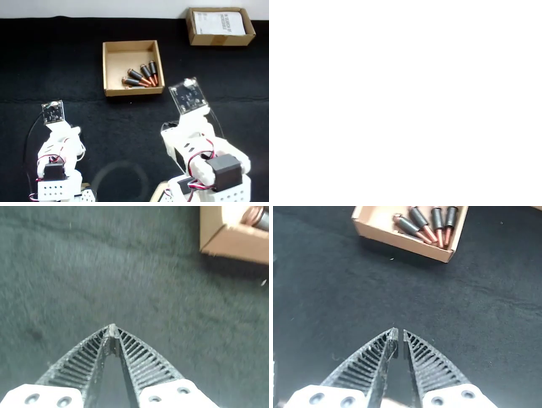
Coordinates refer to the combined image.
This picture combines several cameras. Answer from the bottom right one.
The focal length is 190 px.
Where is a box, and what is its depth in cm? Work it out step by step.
Pixel: (395, 240)
Edge pixels: (359, 234), (460, 234)
Apparent size = 460 − 359 = 101 px
Actual size ≈ 16.0 cm
Depth = focal length × actual size ÷ apparent size = 190 × 16.0 ÷ 101 = 30.1 cm
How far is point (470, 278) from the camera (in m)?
0.325
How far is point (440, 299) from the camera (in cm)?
31.5
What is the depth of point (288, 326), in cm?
29.3
